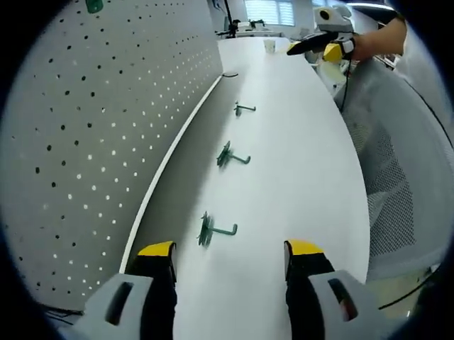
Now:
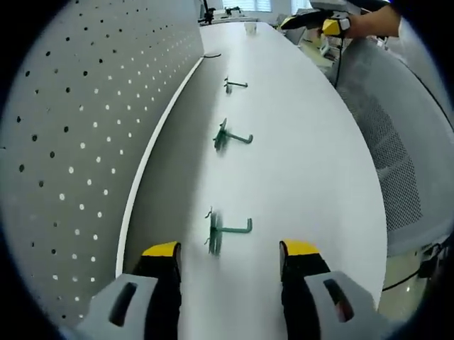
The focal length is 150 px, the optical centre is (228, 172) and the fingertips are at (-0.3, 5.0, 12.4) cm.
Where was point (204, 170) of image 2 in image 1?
[207, 182]
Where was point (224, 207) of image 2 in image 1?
[217, 213]
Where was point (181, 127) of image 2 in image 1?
[192, 145]
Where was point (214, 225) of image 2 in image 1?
[207, 224]
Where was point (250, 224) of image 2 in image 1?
[235, 228]
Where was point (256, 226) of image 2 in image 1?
[240, 230]
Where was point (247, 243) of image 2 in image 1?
[234, 243]
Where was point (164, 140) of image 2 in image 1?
[174, 161]
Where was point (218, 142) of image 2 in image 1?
[221, 160]
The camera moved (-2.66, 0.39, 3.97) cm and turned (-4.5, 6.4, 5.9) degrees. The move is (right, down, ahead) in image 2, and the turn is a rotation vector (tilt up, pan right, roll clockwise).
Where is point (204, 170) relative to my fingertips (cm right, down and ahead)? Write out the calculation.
Match in image 1: (207, 182)
Lens distortion: small
Corrected for the turn = (207, 182) rotated by (4.5, -6.4, -5.9) degrees = (190, 173)
Shift in x = 190 - 204 = -14 px
Pixels from centre = 190 - 228 = -38 px
Depth = (focal length * move right - pixels from centre * move ahead) / shift = (150 * (-2.66) - (-38) * 3.97) / (-14) = (-399 - (-150.86)) / (-14) = -248.14 / (-14) = 17.7 cm
Right of the camera = (x - centre x) * depth / focal length = (204 - 228) * 17.7 / 150 = -2.8 cm
Down from the camera = (y - centre y) * depth / focal length = (170 - 172) * 17.7 / 150 = -0.2 cm
Offset = (right, down, depth) - fingertips = (-2.8, -0.2, 17.7) - (-0.3, 5.0, 12.4) = (-2.5, -5.2, 5.3) cm
Is that point where the fingertips would close? no
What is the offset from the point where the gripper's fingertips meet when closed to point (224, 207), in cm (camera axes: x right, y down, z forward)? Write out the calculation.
Match in image 1: (217, 213)
Lens distortion: small
Corrected for the turn = (217, 213) rotated by (4.5, -6.4, -5.9) degrees = (204, 203)
Shift in x = 204 - 224 = -20 px
Pixels from centre = 204 - 228 = -24 px
Depth = (focal length * move right - pixels from centre * move ahead) / shift = (150 * (-2.66) - (-24) * 3.97) / (-20) = (-399 - (-95.28)) / (-20) = -303.72 / (-20) = 15.2 cm
Right of the camera = (x - centre x) * depth / focal length = (224 - 228) * 15.2 / 150 = -0.4 cm
Down from the camera = (y - centre y) * depth / focal length = (207 - 172) * 15.2 / 150 = 3.5 cm
Offset = (right, down, depth) - fingertips = (-0.4, 3.5, 15.2) - (-0.3, 5.0, 12.4) = (-0.1, -1.5, 2.8) cm
Is that point where the fingertips would close? no
